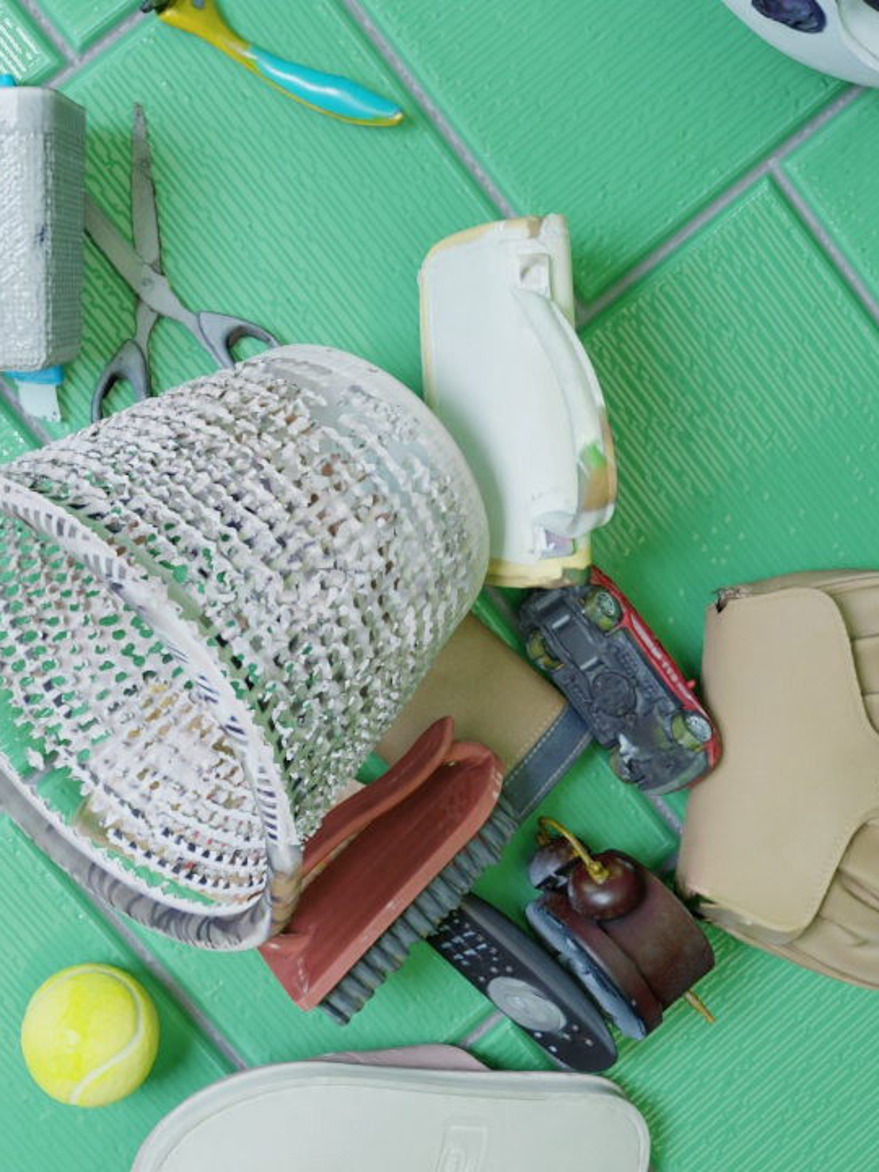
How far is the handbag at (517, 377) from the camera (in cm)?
66.0
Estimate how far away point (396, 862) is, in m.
0.66
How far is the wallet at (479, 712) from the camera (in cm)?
74.1
